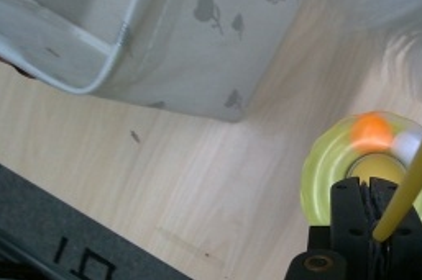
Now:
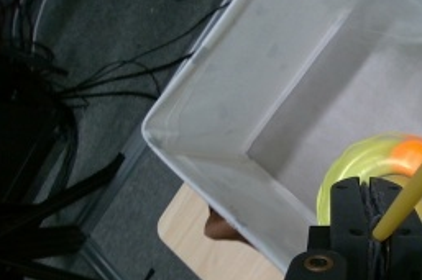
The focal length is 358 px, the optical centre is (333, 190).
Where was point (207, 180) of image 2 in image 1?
out of view
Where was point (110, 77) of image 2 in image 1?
out of view
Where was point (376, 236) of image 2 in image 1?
on the gripper
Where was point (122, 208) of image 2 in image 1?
[12, 178]
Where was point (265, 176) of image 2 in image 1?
[64, 24]
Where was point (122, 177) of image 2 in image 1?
hidden
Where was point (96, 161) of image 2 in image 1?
out of view
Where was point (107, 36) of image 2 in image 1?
out of view
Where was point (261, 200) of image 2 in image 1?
[14, 15]
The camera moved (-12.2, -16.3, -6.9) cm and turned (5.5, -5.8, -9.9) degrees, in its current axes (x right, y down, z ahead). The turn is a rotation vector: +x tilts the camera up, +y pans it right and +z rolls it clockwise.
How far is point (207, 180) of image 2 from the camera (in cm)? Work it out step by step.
Match in image 1: out of view, so can't triangulate
Depth ~ 33.4 cm
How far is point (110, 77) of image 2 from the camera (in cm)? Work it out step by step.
Match in image 1: out of view, so can't triangulate
Depth ~ 135.8 cm
